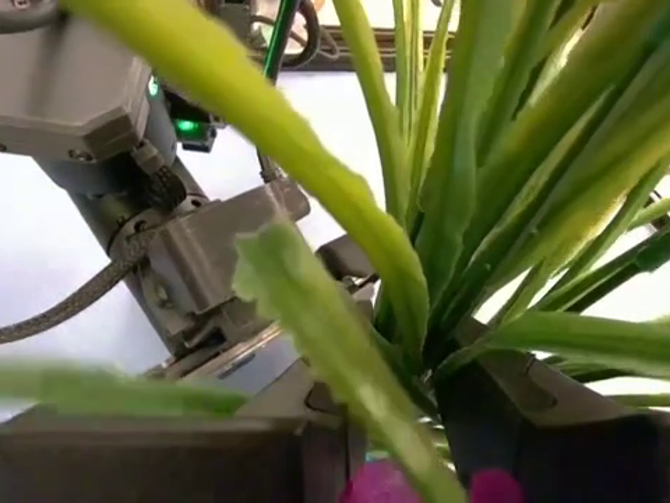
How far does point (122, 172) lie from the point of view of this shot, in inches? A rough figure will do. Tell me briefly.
Looking through the camera, point (122, 172) is about 8 in away.

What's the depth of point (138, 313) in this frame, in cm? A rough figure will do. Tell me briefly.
The distance from the camera to point (138, 313) is 29 cm.

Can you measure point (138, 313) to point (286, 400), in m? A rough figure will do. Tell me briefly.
Between point (138, 313) and point (286, 400), the distance is 0.25 m.

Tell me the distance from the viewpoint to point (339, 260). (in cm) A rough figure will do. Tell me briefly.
Seen from the camera, point (339, 260) lies at a depth of 23 cm.

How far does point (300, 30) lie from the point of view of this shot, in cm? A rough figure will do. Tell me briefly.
Point (300, 30) appears at a camera distance of 50 cm.

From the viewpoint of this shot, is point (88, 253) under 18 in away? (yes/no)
yes

